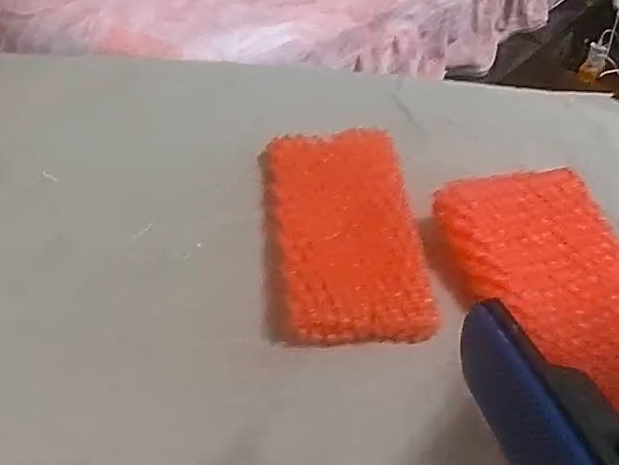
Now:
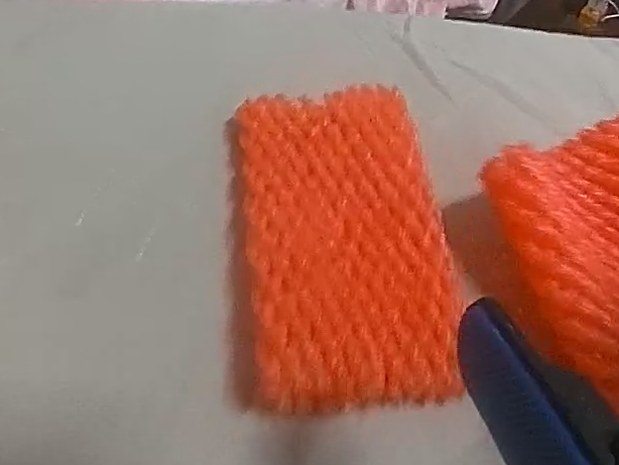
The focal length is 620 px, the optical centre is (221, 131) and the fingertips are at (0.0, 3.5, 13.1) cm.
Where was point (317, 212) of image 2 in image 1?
[327, 222]
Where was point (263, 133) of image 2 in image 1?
[288, 163]
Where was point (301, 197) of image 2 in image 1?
[316, 211]
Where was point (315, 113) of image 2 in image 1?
[326, 148]
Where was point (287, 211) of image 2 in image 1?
[306, 221]
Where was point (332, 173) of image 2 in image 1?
[340, 197]
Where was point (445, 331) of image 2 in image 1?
[431, 341]
